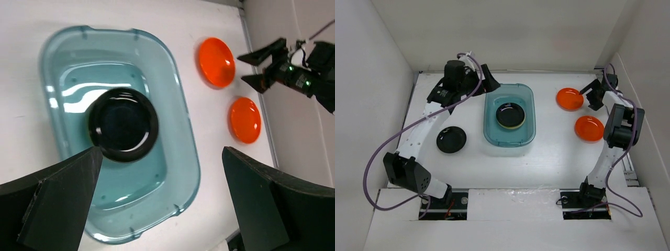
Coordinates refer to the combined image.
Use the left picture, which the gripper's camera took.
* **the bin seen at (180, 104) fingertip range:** 29.5 cm
